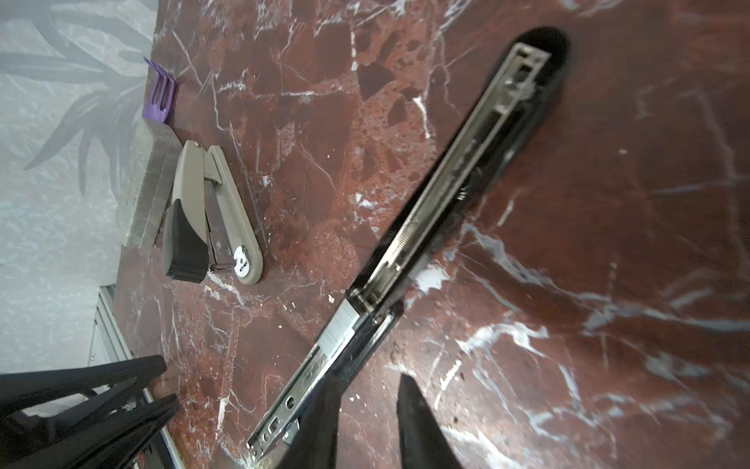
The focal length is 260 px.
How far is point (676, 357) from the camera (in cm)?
10.0
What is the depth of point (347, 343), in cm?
14.8
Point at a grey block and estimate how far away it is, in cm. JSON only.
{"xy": [157, 147], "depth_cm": 32.4}
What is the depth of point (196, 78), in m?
0.333
